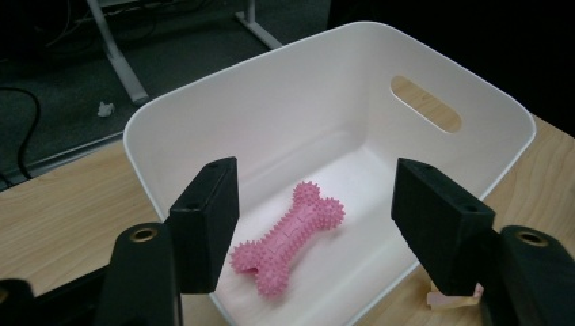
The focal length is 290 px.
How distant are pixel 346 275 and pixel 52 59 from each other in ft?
5.759

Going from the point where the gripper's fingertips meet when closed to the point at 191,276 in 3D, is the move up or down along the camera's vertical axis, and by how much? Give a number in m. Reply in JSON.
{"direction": "down", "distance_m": 0.022}

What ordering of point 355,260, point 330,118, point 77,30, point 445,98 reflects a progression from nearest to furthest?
point 445,98, point 355,260, point 330,118, point 77,30

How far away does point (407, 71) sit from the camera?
11.13 inches

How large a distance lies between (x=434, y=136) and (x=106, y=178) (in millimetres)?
353

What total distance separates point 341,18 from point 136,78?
3.119 ft

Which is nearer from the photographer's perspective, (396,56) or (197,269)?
(197,269)

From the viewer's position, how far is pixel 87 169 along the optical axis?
32.9 centimetres

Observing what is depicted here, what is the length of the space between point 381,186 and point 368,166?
0.031 m

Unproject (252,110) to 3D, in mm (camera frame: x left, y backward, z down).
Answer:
(30, -268, -47)

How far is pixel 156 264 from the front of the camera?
5.8 centimetres

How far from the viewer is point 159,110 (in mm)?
201

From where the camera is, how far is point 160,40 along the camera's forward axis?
157.0 cm

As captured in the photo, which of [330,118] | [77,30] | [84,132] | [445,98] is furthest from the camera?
[77,30]

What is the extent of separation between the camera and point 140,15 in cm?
169.4

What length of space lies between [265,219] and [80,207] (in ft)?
0.629

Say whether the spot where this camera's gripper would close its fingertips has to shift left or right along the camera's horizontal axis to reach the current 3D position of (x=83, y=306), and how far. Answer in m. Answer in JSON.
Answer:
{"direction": "left", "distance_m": 0.054}

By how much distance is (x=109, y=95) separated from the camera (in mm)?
1297

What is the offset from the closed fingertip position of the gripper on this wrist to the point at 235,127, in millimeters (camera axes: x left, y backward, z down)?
(57, -154, -39)

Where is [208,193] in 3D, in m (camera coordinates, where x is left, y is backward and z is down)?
(0.020, -0.077, 0.008)

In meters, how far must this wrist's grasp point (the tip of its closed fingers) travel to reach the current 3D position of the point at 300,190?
0.184

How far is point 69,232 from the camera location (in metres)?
0.286

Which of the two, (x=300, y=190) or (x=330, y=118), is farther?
(x=330, y=118)

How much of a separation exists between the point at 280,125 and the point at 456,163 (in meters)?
0.177

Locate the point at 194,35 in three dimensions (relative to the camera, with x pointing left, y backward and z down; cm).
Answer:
(50.8, -162.3, -70.2)

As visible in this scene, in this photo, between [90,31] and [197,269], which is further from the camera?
[90,31]

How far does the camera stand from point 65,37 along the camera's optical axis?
4.982 ft
